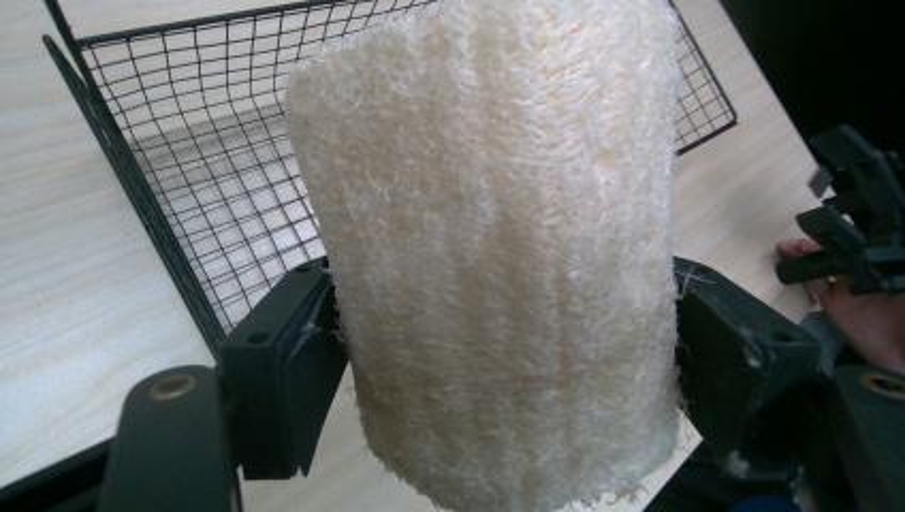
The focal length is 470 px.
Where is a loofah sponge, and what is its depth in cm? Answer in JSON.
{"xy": [481, 118], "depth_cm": 5.7}
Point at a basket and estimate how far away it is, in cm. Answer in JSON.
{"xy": [184, 135], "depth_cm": 25.2}
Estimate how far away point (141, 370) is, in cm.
21.9
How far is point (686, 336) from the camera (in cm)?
8.2
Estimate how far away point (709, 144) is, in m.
0.441
